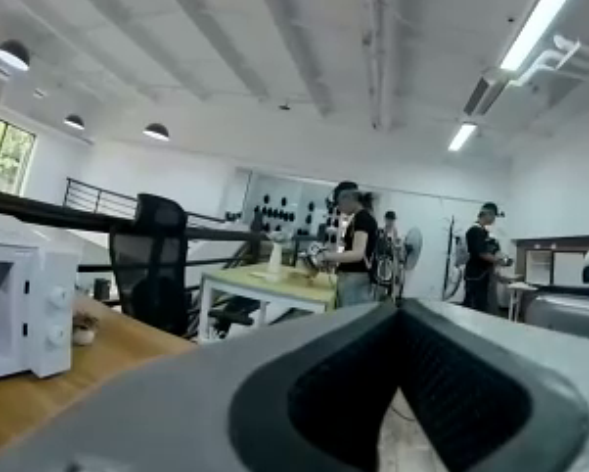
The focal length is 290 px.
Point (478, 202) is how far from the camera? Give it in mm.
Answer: 4834 millimeters
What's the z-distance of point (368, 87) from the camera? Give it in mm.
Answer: 3936 millimeters
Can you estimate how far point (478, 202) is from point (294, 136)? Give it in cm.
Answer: 390.6 centimeters
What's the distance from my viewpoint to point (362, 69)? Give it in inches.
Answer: 152.8 inches
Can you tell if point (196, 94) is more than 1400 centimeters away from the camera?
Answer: no
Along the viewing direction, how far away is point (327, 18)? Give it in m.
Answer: 2.978 meters
